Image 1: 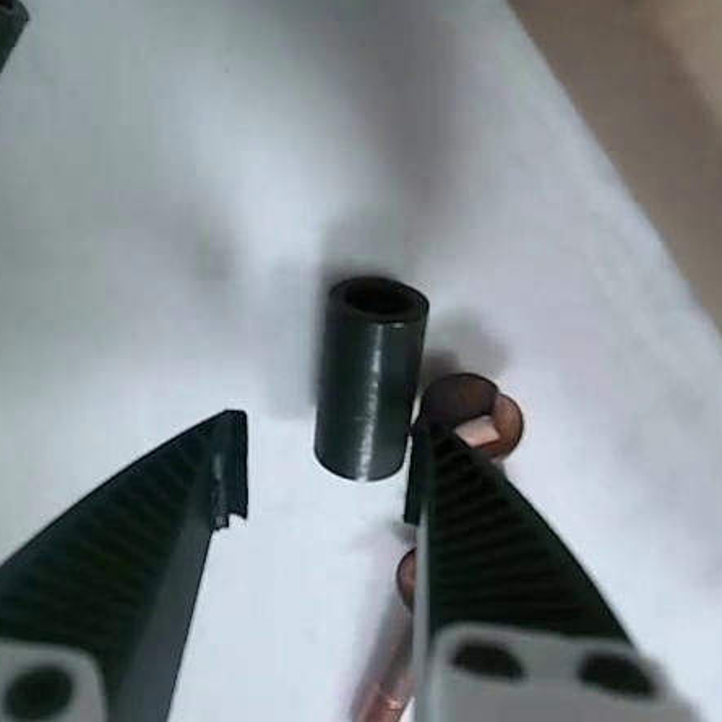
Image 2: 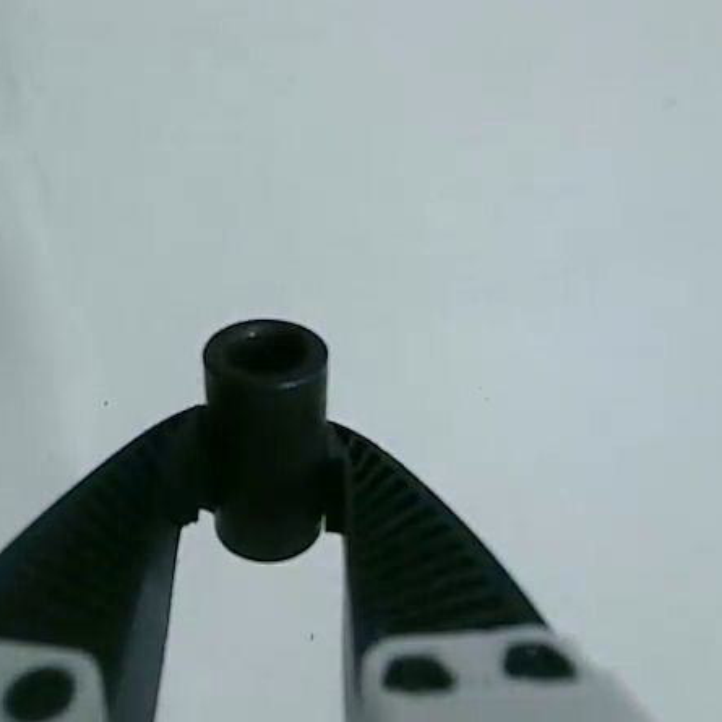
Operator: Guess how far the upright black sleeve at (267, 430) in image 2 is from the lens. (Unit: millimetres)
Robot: 119 mm.
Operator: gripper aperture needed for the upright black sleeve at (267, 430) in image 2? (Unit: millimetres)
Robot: 24 mm.
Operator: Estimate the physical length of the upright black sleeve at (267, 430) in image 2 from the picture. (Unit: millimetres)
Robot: 44 mm.
